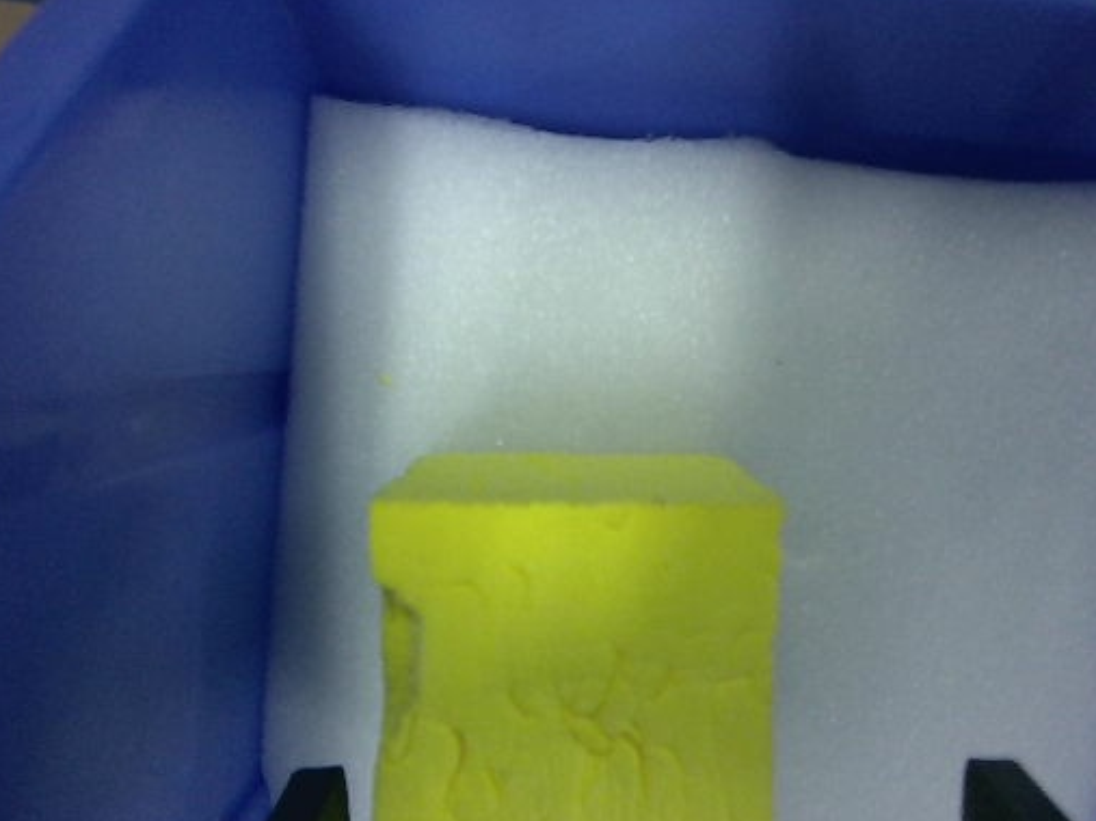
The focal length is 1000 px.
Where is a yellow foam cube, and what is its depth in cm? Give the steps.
Position in the image: (576, 778)
Opposite edges: (386, 692), (773, 695)
Apparent size = sqrt((773 - 386)**2 + (695 - 692)**2) = 387 px
Real size ~ 5.6 cm
Depth = focal length * real size / apparent size = 1000 * 5.6 / 387 = 14.5 cm
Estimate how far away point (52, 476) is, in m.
0.120
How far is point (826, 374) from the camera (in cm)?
19.5
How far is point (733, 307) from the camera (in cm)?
19.4
